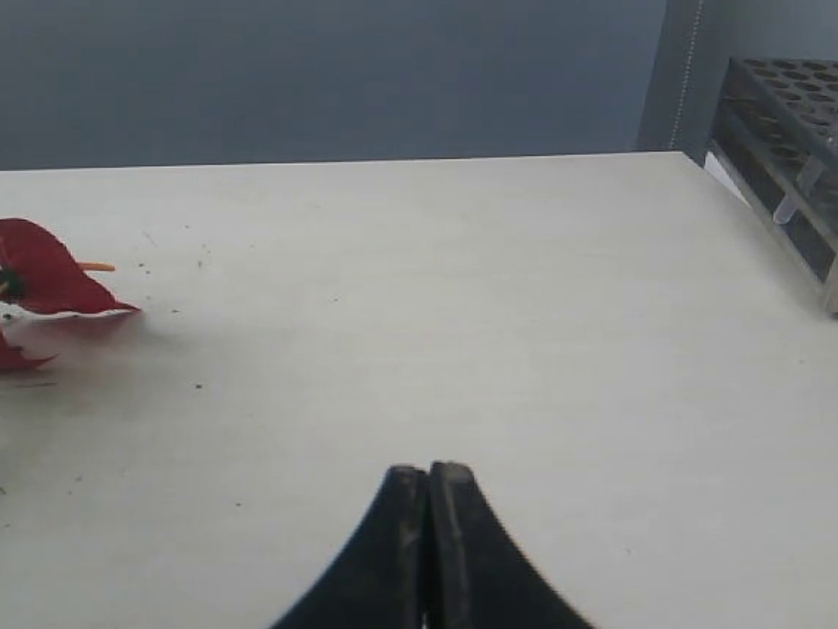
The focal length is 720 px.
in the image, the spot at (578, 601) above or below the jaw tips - below
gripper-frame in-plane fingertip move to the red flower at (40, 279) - left by 214 mm; down by 48 mm
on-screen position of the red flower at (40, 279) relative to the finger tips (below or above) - above
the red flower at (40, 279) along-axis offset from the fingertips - 290 mm
